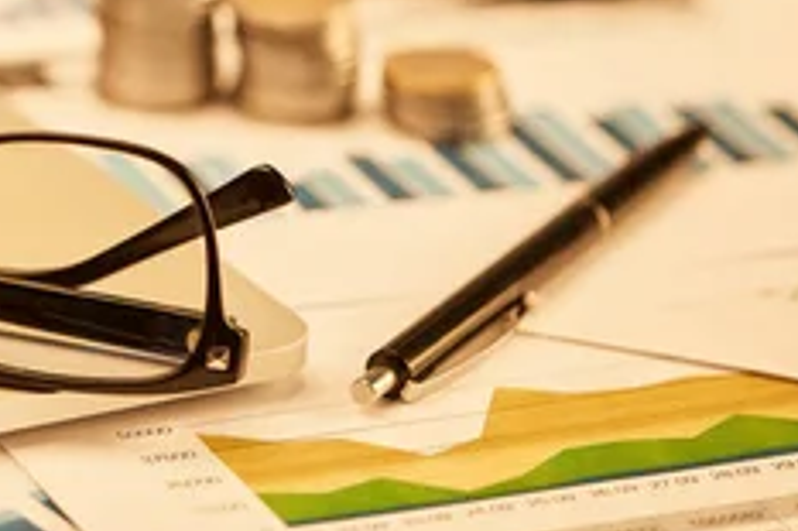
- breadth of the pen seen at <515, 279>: 0.4 inches.
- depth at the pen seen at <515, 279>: 35.0 inches.
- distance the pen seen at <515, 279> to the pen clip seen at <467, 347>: 0.9 inches.
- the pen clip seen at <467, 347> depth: 34.3 inches.
